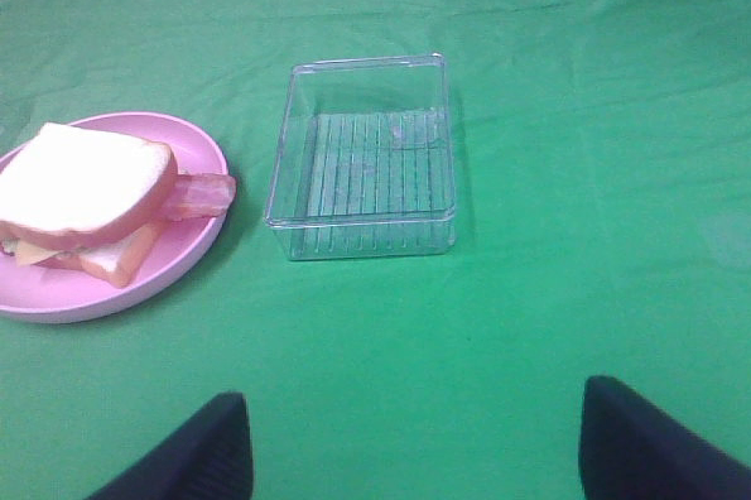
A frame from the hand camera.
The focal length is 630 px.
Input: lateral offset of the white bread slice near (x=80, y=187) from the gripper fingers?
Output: 22.2 cm left
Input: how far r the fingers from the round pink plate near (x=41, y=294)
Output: about 41.8 cm
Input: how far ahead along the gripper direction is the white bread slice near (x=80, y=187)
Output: about 34.3 cm
